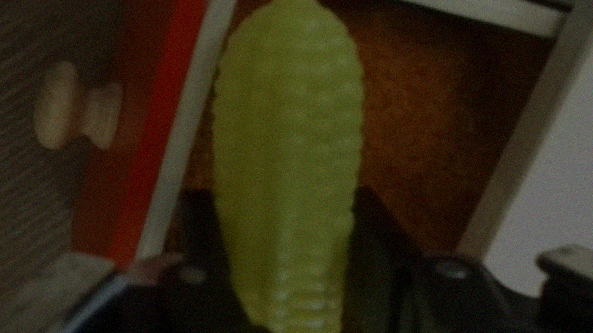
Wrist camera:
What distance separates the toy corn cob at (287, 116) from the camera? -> roughly 14.6 centimetres
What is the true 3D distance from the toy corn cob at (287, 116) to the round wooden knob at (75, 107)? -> roughly 9.8 centimetres
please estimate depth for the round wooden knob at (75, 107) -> roughly 22.0 centimetres
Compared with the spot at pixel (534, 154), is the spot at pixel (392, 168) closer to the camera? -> no
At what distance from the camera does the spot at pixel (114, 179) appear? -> roughly 18.6 centimetres
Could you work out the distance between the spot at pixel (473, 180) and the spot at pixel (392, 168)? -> roughly 2.3 centimetres
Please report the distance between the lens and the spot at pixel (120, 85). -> roughly 21.1 centimetres
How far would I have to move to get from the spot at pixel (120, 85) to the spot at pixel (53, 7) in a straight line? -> roughly 3.9 centimetres
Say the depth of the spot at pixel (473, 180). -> roughly 22.0 centimetres
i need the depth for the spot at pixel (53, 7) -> roughly 22.6 centimetres
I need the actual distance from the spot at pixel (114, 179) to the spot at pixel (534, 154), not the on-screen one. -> roughly 9.5 centimetres
